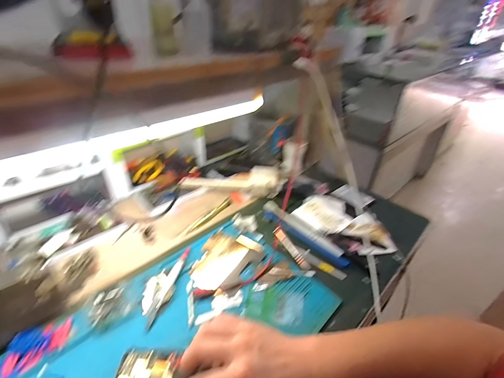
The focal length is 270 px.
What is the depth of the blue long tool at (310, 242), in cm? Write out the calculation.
Opposite edges: (263, 214), (347, 266)
Real size across the view ≈ 19.1 cm
Size in the image = √((347 − 263)² + (266 − 214)²) = 99 px
Depth = focal length × real size / size in the image = 270 × 19.1 / 99 = 52.1 cm
